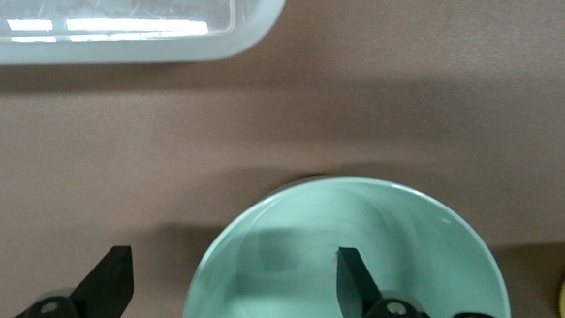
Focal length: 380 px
Can you see if the bowl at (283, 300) is left of the fingertips? Answer yes or no.
Answer:
no
Up or down from the gripper's aim in the wrist cam: how far to the bowl (cm)? No need to be exact.
Answer:
down by 2 cm
How far forward until the jaws are level with the bowl (cm)? No need to be exact.
Answer:
1 cm
